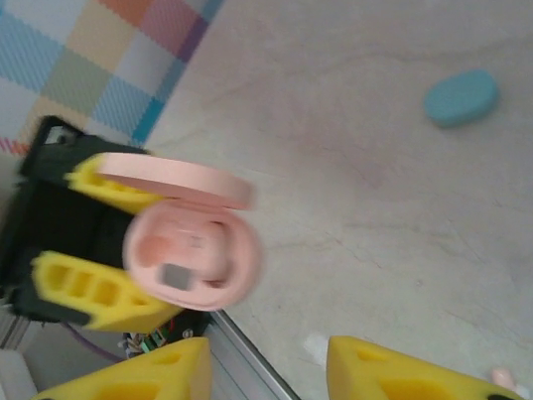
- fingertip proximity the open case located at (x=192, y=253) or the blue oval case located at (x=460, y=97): open case
